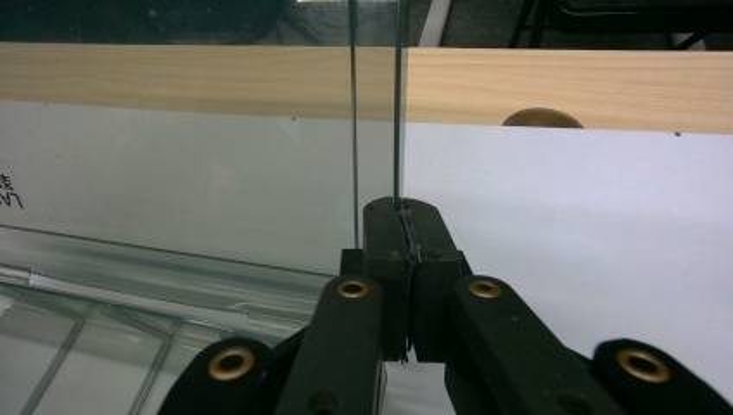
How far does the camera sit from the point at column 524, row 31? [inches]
About 42.6 in.

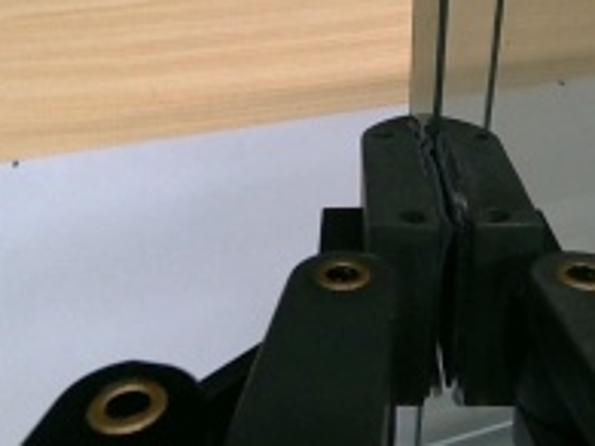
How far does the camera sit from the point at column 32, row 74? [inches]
About 10.5 in.

